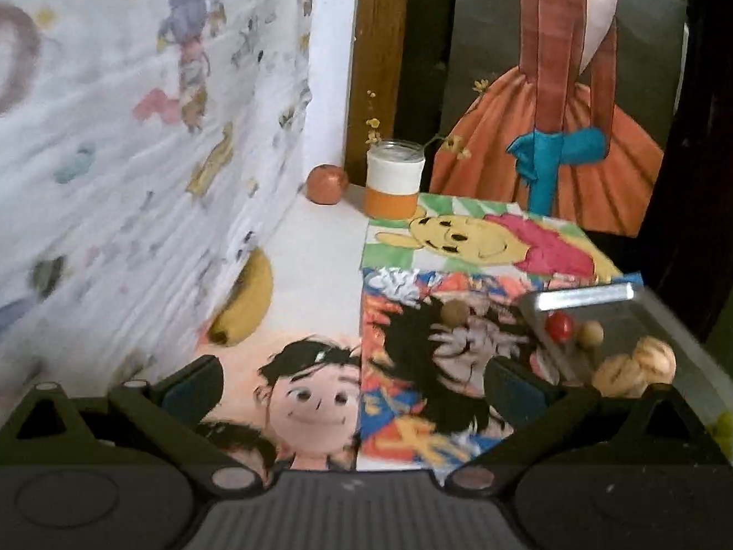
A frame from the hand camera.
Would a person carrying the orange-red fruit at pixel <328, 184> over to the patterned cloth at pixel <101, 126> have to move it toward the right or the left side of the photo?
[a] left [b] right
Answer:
[a] left
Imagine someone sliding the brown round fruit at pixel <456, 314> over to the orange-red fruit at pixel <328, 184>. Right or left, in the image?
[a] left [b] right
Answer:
[a] left
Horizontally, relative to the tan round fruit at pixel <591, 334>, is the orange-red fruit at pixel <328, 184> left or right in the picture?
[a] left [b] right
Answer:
[a] left
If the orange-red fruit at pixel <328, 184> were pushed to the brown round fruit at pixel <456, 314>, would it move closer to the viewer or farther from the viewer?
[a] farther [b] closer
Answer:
[b] closer
